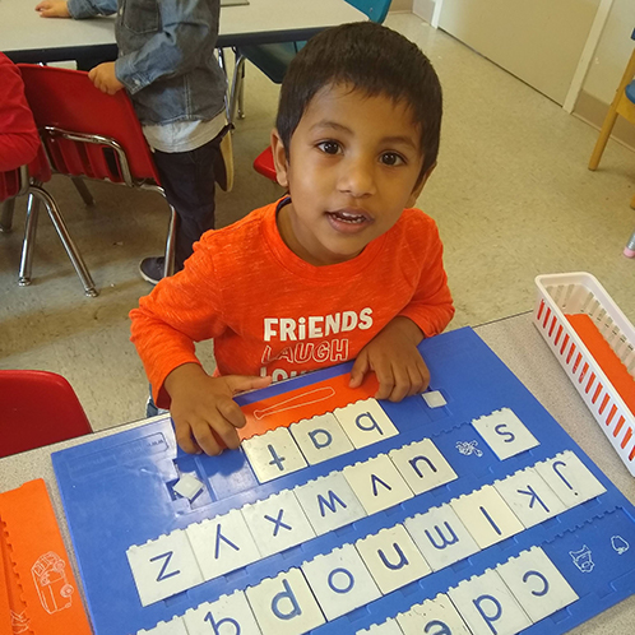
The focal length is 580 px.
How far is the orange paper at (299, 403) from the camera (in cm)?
65.9
